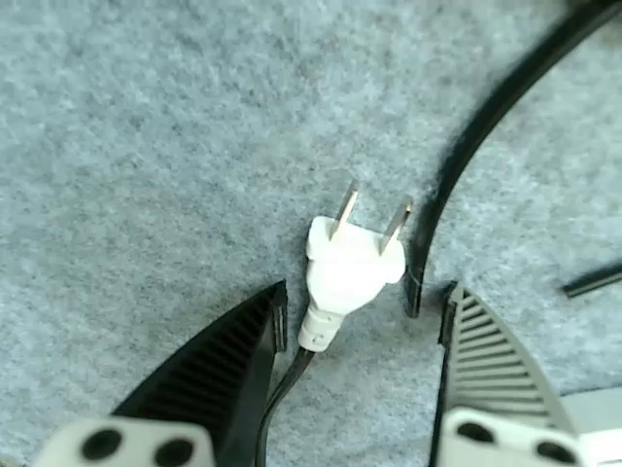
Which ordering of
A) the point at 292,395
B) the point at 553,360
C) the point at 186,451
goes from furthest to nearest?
the point at 292,395 > the point at 553,360 > the point at 186,451

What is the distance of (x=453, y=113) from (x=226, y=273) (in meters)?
0.072

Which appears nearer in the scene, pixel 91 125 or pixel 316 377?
pixel 91 125

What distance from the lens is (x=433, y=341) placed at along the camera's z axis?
0.129 meters

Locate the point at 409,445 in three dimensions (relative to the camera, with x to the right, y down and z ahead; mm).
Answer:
(35, 75, 158)

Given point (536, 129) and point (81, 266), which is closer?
point (536, 129)

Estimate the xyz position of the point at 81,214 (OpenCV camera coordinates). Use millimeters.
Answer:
(-62, -5, 119)

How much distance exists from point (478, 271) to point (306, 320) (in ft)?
0.155

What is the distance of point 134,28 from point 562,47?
0.274ft

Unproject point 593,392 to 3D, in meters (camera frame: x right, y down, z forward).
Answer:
(0.085, 0.048, 0.132)

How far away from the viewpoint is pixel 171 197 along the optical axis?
11.2cm

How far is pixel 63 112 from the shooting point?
10.3 cm

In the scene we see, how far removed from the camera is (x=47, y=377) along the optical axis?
0.161 m

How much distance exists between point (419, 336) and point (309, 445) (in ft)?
0.229

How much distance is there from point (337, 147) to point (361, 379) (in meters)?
0.080

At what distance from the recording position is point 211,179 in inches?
4.24

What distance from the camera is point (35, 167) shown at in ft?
0.368

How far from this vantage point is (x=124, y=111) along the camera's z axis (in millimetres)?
101

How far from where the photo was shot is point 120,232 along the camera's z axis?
0.394ft

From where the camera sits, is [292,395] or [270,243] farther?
[292,395]

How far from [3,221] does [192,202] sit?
2.25 inches

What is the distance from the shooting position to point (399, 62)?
0.287ft

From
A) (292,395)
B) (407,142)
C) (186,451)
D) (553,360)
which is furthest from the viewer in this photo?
(292,395)
